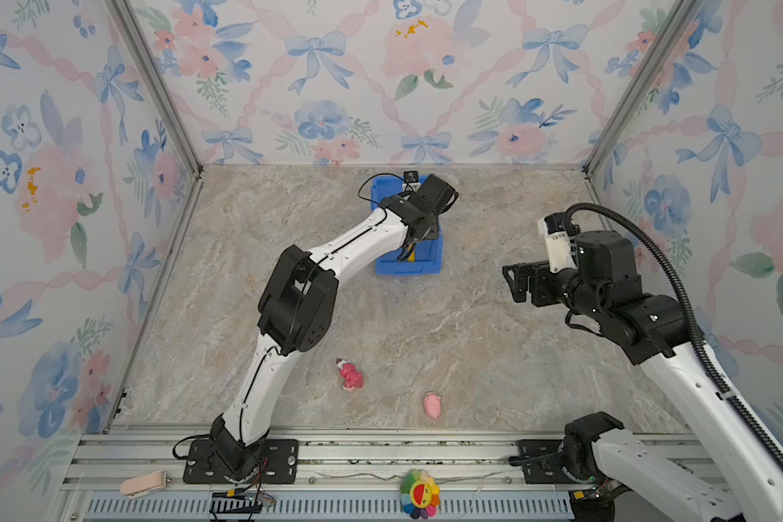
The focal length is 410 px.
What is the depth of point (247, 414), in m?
0.63
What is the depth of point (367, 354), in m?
0.89
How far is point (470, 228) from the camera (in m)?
1.09
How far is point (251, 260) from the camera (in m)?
1.03
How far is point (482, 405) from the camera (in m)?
0.82
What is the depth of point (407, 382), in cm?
84.9
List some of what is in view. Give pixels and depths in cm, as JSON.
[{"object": "pink pig toy", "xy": [432, 402], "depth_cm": 80.8}, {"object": "pink strawberry toy", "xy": [351, 379], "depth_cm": 81.8}]
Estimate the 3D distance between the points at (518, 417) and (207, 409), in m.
0.61
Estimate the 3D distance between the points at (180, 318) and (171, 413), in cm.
20.2
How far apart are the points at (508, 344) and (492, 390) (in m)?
0.11
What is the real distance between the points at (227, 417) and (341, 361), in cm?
25.7
